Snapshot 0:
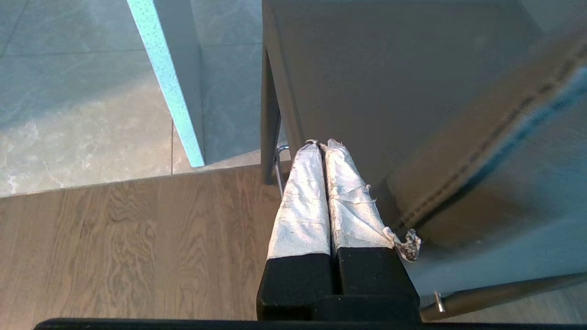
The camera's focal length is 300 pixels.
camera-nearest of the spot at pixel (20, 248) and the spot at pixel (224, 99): the spot at pixel (20, 248)
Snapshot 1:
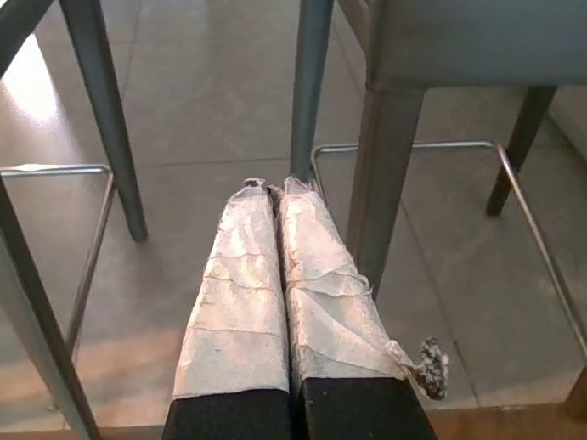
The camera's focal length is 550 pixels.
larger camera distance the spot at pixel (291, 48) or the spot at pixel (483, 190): the spot at pixel (291, 48)
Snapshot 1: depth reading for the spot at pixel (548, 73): 44.4cm
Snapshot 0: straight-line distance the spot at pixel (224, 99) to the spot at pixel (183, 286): 65.4cm
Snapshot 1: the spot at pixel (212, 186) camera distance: 115.9cm
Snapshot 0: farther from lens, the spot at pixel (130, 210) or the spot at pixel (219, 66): the spot at pixel (219, 66)
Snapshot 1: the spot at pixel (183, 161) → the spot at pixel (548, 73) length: 88.3cm
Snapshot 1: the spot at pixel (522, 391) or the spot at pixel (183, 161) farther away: the spot at pixel (183, 161)
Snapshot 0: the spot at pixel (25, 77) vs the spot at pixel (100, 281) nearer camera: the spot at pixel (100, 281)
